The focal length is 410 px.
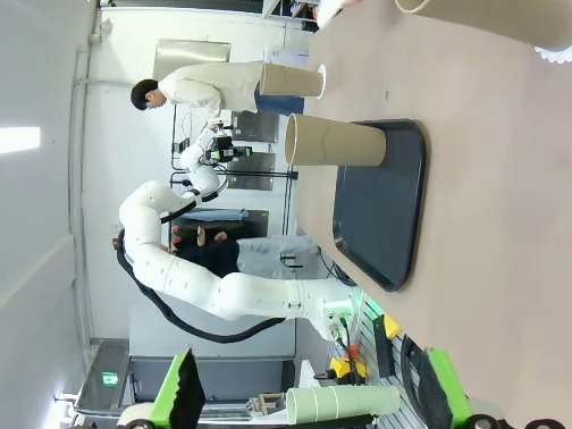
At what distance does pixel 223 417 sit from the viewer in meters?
3.49

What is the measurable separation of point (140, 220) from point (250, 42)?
3.65 meters

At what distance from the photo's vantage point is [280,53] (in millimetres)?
4124

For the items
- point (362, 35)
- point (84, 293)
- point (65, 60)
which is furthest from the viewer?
point (84, 293)

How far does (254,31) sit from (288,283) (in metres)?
3.83

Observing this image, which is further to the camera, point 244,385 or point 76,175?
point 244,385

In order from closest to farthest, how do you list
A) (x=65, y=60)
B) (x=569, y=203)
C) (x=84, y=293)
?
(x=569, y=203) < (x=65, y=60) < (x=84, y=293)

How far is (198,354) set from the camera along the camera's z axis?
14.745ft

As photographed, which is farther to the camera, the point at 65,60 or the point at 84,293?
the point at 84,293

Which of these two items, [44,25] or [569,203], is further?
[44,25]

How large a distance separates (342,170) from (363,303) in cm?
40.5

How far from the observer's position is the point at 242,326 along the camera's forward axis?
15.146 ft

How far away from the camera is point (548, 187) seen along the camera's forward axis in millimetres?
325

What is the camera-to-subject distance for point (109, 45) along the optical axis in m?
3.94

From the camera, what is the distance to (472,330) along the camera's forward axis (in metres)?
0.42

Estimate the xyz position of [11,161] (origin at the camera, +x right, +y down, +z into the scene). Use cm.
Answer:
(-202.7, -42.5, 257.1)

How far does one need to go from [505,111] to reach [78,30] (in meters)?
4.26

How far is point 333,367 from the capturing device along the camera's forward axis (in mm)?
1065

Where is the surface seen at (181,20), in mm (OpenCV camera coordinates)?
(-1151, -2115, 4070)

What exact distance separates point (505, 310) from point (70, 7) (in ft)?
13.64

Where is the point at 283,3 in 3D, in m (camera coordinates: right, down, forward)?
(-0.043, -1.903, 3.398)

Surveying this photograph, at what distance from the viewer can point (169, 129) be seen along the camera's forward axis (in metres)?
4.18

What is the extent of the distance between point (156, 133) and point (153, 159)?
277 millimetres
